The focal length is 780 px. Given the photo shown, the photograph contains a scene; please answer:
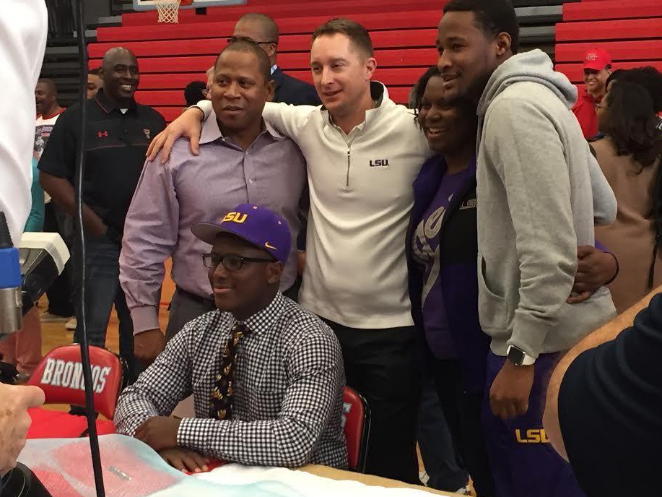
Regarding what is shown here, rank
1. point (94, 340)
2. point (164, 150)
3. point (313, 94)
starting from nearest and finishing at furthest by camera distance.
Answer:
point (164, 150)
point (313, 94)
point (94, 340)

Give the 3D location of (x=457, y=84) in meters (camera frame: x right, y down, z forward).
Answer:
(0.36, -0.46, 2.19)

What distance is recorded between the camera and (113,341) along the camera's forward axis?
5.53 m

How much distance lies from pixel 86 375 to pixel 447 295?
1.50 metres

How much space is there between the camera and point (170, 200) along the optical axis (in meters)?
2.61

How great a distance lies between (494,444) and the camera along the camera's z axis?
2.09 metres

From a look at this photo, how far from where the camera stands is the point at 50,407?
164 inches

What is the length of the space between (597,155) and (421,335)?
1051 mm

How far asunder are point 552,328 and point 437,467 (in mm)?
1285

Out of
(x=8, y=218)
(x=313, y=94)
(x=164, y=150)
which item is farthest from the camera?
(x=313, y=94)

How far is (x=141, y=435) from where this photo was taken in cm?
201

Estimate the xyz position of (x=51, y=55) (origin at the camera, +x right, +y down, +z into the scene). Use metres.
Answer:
(-3.97, -2.75, 11.12)

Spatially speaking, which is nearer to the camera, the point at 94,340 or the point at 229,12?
the point at 94,340

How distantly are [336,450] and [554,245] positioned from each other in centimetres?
84

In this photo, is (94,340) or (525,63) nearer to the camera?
(525,63)

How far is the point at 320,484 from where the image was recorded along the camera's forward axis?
5.62 feet

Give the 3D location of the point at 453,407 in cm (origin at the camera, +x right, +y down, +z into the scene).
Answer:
(38, 49, 239)

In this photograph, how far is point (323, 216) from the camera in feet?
8.53

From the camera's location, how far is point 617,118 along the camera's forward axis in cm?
284

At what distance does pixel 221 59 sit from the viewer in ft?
8.62

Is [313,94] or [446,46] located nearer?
[446,46]

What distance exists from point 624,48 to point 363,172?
22.6 ft

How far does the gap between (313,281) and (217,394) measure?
1.93 ft
